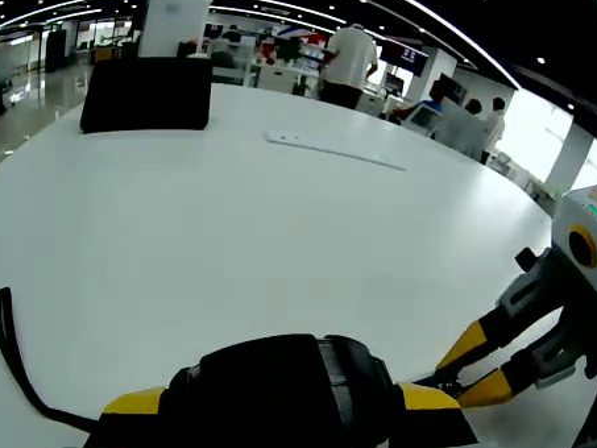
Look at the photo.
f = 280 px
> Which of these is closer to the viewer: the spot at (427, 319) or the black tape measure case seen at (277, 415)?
the black tape measure case seen at (277, 415)
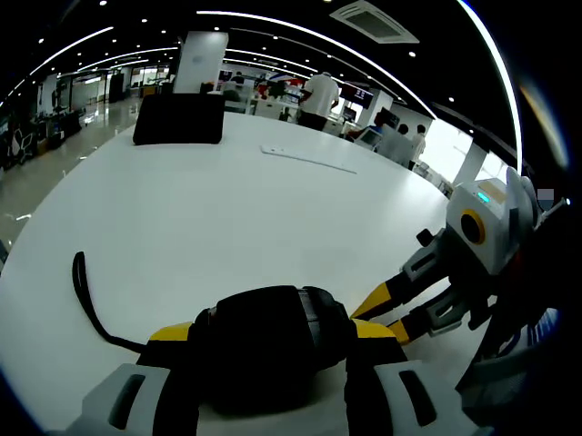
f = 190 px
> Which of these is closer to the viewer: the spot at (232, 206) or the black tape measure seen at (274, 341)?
the black tape measure seen at (274, 341)
